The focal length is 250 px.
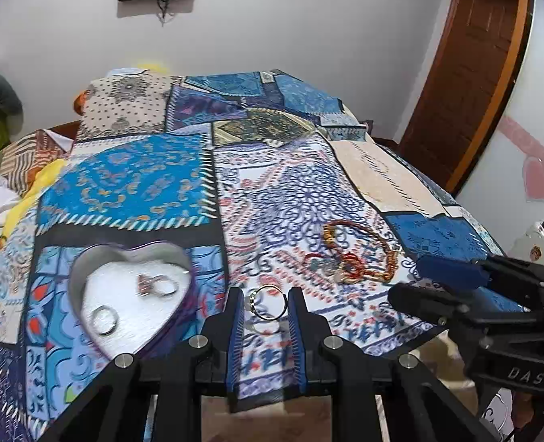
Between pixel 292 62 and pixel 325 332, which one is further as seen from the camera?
pixel 292 62

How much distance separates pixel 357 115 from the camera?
1808mm

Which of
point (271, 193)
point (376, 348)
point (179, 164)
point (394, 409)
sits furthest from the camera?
point (179, 164)

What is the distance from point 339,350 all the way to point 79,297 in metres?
0.177

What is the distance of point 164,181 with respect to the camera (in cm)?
26.8

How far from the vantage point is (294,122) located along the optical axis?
1.692 feet

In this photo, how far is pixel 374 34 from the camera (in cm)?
127.9

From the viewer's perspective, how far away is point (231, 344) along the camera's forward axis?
7.8 centimetres

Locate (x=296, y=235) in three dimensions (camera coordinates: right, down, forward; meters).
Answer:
(0.019, 0.011, 0.195)

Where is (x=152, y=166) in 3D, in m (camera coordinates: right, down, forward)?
(-0.155, -0.073, 0.290)

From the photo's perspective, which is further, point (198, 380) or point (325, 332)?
point (325, 332)

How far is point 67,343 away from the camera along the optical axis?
12.2 centimetres

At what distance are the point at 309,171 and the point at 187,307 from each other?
18.3cm

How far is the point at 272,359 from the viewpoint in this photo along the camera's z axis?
11.7 centimetres

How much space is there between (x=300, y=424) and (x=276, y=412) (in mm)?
14

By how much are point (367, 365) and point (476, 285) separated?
0.129 metres

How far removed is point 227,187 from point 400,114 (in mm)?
2256

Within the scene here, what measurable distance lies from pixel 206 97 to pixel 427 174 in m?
1.848

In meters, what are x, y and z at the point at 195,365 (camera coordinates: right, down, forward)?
(-0.024, 0.045, 0.066)

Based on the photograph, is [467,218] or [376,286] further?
[467,218]

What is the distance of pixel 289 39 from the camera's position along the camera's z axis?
121.7 centimetres

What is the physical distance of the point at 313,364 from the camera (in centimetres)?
7.0

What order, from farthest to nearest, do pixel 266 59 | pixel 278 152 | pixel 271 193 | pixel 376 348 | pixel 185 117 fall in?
1. pixel 266 59
2. pixel 185 117
3. pixel 278 152
4. pixel 271 193
5. pixel 376 348
